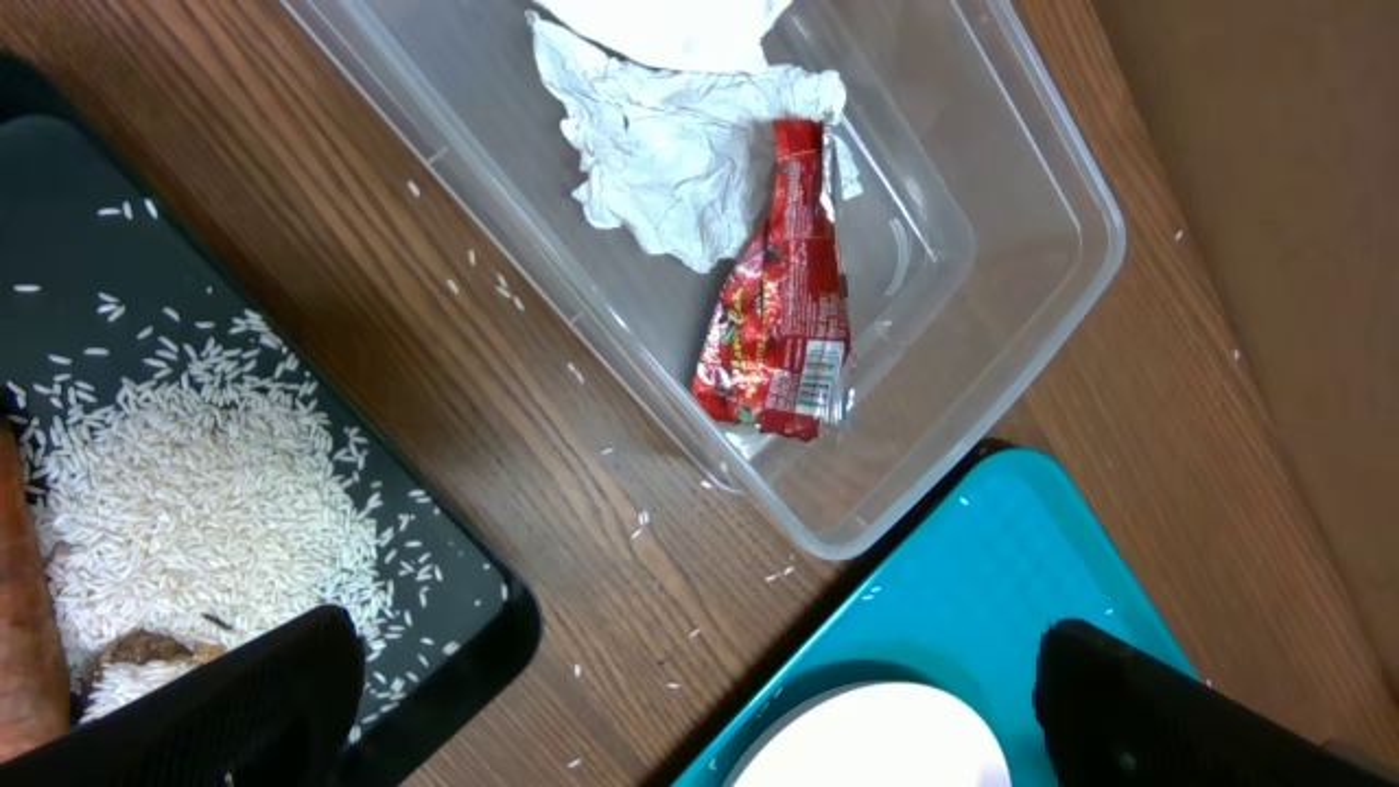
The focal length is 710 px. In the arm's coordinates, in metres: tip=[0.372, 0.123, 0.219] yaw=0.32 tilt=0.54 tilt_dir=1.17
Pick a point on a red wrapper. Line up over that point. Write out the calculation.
Red wrapper: at (774, 357)
Where the gripper would land: (505, 443)
Gap right in the picture ≈ 0.112 m
Gap up in the picture ≈ 0.039 m
Picture right, in the arm's axes = (cos(yaw), sin(yaw)) = (cos(0.32), sin(0.32)) = (0.949, 0.315)
Picture up, in the arm's axes = (-sin(yaw), cos(yaw)) = (-0.315, 0.949)
Move = gap right × picture right + gap up × picture up = 0.112 × (0.949, 0.315) + 0.039 × (-0.315, 0.949) = (0.094, 0.072) m
New position = tip + move = (0.372, 0.123) + (0.094, 0.072) = (0.466, 0.195) m
Distance to move = √(0.094² + 0.072²) = 0.118 m
Lined up before the move (within 0.02 m)? 0.118 ≥ 0.02, so no
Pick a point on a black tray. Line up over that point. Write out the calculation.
Black tray: at (79, 252)
Where the gripper would land: (505, 443)
Gap right in the picture ≈ -0.145 m
Gap up in the picture ≈ 0.072 m
Picture right, in the arm's axes = (cos(yaw), sin(yaw)) = (cos(0.32), sin(0.32)) = (0.949, 0.315)
Picture up, in the arm's axes = (-sin(yaw), cos(yaw)) = (-0.315, 0.949)
Move = gap right × picture right + gap up × picture up = -0.145 × (0.949, 0.315) + 0.072 × (-0.315, 0.949) = (-0.160, 0.023) m
New position = tip + move = (0.372, 0.123) + (-0.160, 0.023) = (0.212, 0.146) m
Distance to move = √((-0.160)² + 0.023²) = 0.162 m
Lined up before the move (within 0.02 m)? 0.162 ≥ 0.02, so no
